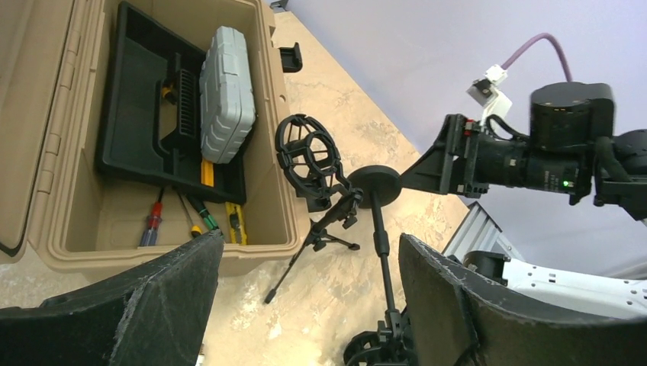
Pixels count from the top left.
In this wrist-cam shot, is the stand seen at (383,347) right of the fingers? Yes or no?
yes

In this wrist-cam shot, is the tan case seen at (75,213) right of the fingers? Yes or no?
no

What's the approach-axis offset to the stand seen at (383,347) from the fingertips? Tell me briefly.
5.2 cm from the fingertips.

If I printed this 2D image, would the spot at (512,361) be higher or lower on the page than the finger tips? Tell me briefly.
In the 2D image, the spot at (512,361) appears lower than the finger tips.

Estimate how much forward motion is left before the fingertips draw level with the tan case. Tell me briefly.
About 10.1 cm along the axis.

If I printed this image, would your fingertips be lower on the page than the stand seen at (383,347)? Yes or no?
No.

